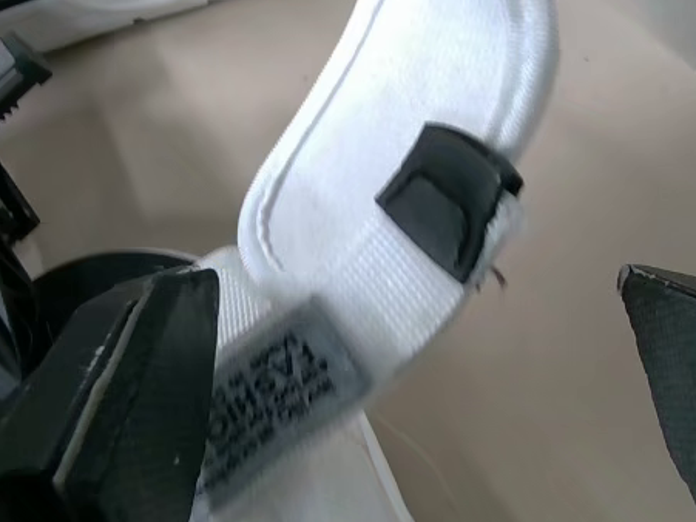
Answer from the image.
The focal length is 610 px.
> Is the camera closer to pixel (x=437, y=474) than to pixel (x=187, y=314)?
no
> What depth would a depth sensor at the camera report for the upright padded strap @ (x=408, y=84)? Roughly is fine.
110 mm
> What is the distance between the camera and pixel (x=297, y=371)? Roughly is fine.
94 mm
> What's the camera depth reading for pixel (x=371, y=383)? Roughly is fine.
92 mm
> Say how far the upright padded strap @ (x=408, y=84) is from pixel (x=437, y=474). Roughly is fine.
80 mm
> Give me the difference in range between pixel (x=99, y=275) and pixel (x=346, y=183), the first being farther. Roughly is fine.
56 mm
